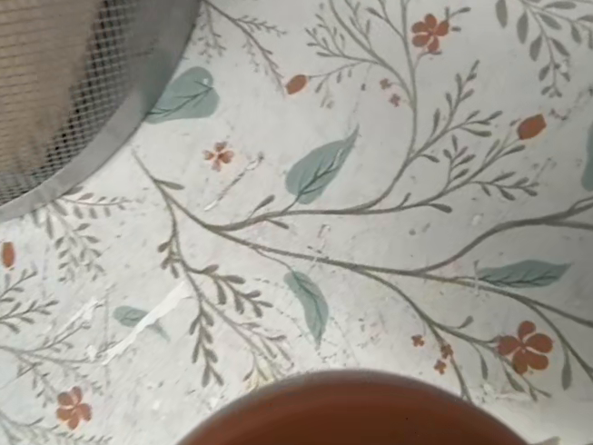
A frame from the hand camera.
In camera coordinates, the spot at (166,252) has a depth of 9.2 inches.
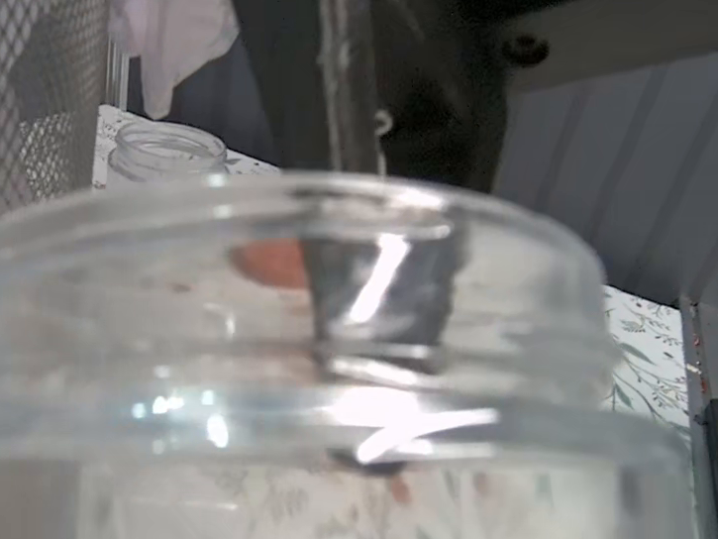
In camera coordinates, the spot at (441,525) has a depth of 2.2 inches.
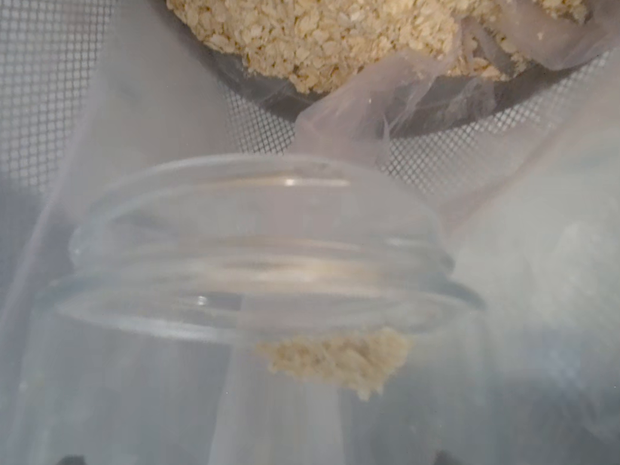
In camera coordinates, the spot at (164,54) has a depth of 7.7 inches.
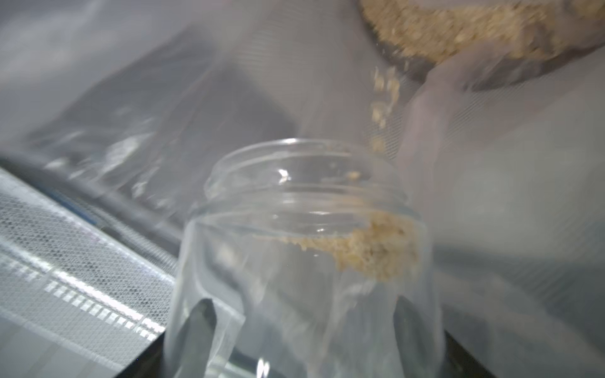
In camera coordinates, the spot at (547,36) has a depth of 6.9 inches.
